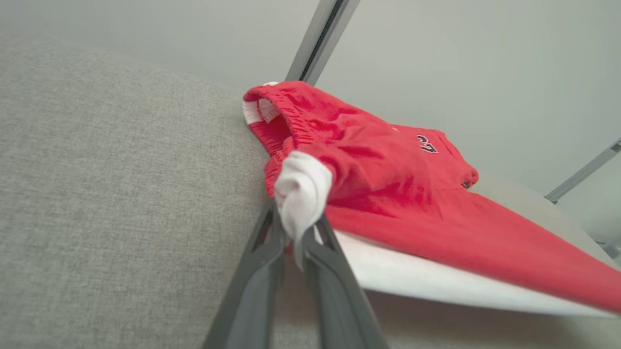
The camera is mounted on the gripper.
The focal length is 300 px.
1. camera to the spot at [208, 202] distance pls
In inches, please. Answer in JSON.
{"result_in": 6.5}
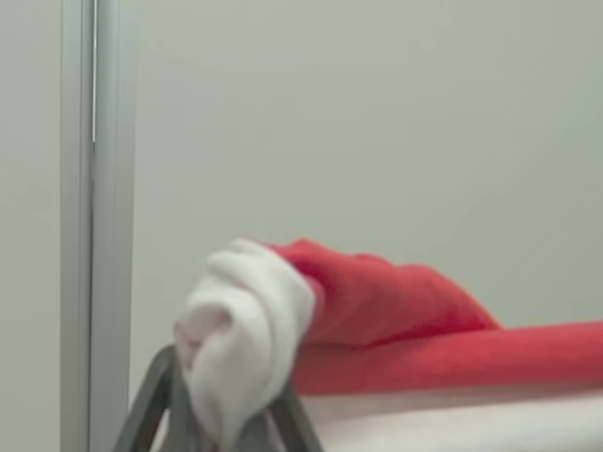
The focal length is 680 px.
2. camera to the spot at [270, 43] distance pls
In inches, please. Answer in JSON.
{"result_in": 28.7}
